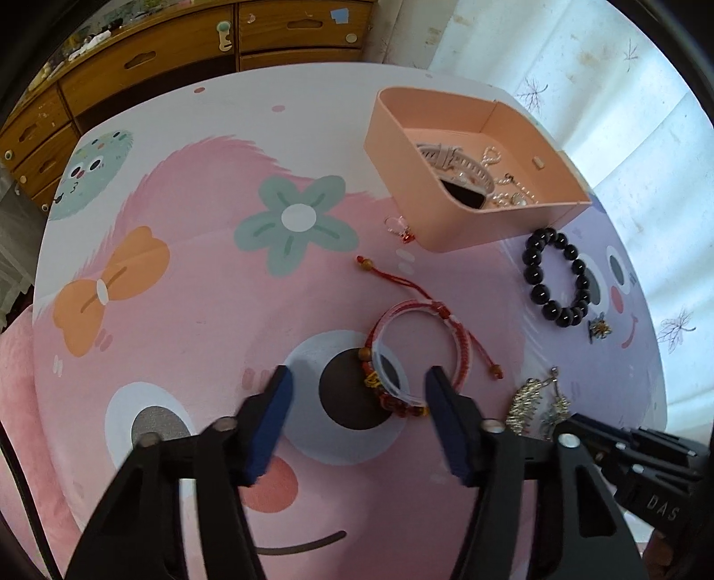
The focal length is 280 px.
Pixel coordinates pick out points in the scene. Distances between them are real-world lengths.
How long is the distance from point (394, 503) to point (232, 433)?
0.098 m

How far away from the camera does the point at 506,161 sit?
221 mm

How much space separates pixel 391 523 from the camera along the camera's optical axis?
0.110 m

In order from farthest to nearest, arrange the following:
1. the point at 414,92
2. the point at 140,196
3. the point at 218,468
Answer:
the point at 414,92
the point at 140,196
the point at 218,468

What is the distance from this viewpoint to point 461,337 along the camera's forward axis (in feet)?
0.494

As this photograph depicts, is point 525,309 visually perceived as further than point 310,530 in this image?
Yes

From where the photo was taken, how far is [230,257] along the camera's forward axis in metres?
0.141

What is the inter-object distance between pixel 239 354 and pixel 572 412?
23.3cm

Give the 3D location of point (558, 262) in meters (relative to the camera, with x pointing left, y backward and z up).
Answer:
(-0.179, -0.192, 0.036)

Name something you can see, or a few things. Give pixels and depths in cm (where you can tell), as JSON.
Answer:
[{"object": "pale curtain", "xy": [625, 89]}, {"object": "small ring charm", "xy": [396, 225]}, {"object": "peach jewelry box", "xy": [451, 219], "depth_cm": 13.4}, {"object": "round table", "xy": [187, 169], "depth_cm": 15.5}, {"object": "red cord bracelet", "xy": [419, 330]}, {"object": "black bead bracelet", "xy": [557, 277]}]

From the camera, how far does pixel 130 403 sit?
10.4cm

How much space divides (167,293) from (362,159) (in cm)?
16.0

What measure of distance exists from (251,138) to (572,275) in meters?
0.298

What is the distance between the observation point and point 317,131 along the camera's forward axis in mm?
187

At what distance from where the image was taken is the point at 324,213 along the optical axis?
16.1 cm

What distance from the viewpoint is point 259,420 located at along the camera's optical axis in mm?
77

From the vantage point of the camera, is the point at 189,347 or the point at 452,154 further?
the point at 452,154

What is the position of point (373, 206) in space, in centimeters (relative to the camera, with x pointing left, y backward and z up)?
(-1.2, -16.9, 6.2)
